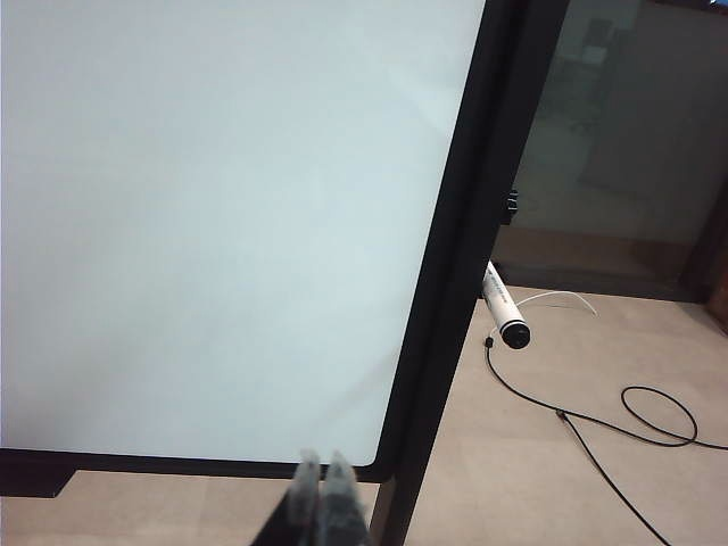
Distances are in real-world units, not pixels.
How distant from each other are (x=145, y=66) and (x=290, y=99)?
7.2 cm

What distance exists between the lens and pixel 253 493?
1105 mm

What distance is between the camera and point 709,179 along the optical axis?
2.10 metres

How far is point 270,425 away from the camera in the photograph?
14.46 inches

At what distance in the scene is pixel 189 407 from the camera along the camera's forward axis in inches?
14.06

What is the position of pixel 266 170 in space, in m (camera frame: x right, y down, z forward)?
(-0.057, -0.056, 0.286)

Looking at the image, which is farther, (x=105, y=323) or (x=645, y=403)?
(x=645, y=403)

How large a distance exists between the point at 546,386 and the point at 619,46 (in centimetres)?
119.6

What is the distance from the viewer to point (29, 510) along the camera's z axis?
0.98m

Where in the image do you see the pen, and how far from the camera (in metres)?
(501, 305), 0.296 metres

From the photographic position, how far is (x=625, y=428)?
155.9 cm

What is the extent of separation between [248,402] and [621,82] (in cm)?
196.1

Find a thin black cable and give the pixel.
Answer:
(590, 419)

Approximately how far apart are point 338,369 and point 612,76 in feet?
6.25

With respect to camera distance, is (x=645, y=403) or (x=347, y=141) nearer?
(x=347, y=141)

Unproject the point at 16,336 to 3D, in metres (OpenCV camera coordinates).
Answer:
(-0.222, 0.041, 0.325)

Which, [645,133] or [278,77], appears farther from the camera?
[645,133]

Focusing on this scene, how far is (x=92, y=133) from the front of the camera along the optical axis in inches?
10.68

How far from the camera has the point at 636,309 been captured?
2338 mm
